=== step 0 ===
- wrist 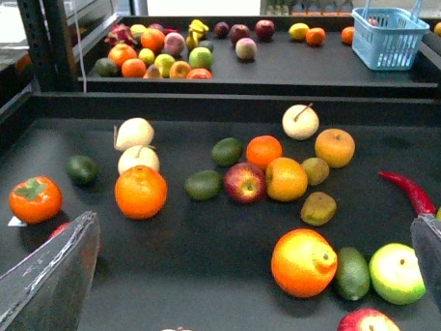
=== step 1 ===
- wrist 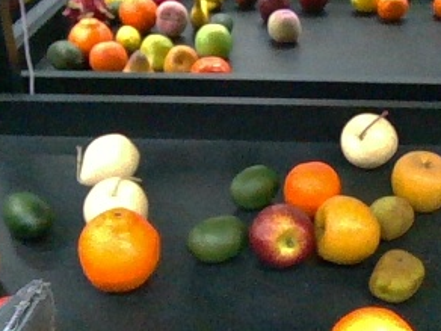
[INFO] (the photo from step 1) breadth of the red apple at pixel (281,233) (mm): 81
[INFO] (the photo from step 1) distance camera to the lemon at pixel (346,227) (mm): 744
